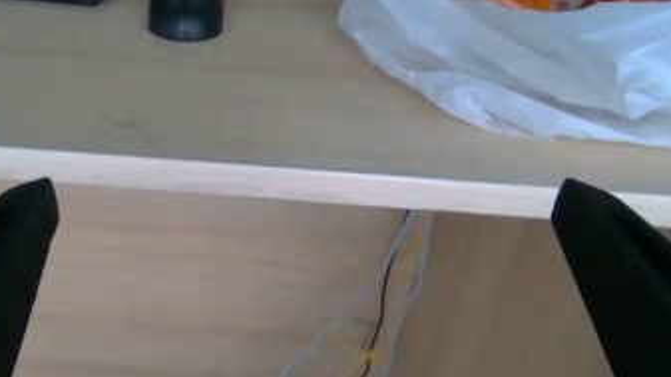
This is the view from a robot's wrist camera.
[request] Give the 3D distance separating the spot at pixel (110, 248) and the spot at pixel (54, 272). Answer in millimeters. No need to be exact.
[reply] 104 millimetres
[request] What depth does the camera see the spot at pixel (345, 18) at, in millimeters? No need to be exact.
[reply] 447 millimetres
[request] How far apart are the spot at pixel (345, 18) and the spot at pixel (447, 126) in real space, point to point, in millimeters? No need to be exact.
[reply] 121 millimetres
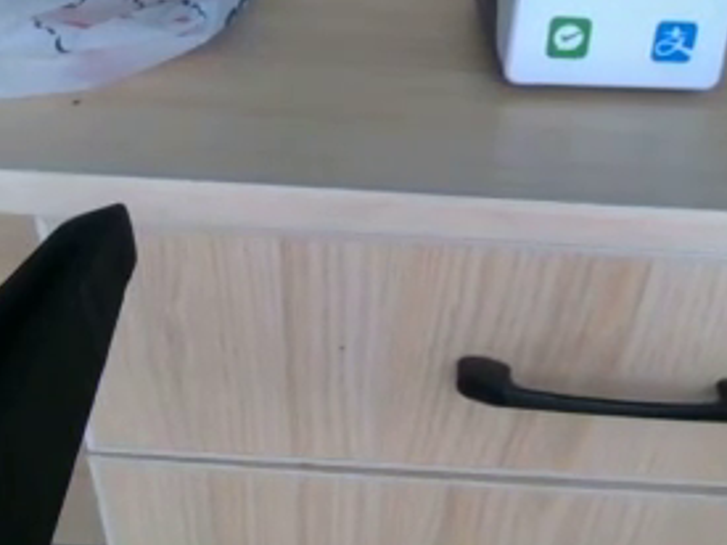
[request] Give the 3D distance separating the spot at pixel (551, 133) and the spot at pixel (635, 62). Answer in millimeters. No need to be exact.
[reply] 56 millimetres
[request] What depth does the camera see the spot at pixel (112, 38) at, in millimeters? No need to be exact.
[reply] 350 millimetres
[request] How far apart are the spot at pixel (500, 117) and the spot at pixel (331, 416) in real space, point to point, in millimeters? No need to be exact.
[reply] 149 millimetres
